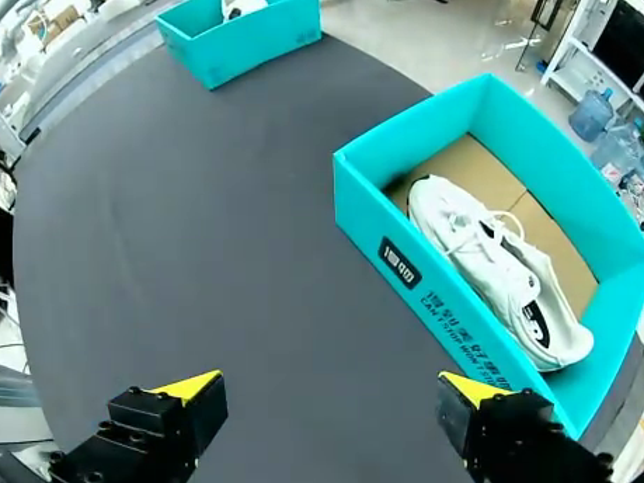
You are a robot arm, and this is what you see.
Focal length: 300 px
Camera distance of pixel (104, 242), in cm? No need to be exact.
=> 42 centimetres
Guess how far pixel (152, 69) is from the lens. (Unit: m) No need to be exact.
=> 0.63 metres
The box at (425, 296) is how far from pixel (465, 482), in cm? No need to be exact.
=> 26 centimetres
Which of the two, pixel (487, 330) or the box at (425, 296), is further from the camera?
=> the box at (425, 296)
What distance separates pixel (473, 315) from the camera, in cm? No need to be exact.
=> 22 centimetres
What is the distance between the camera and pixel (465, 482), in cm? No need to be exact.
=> 25 centimetres
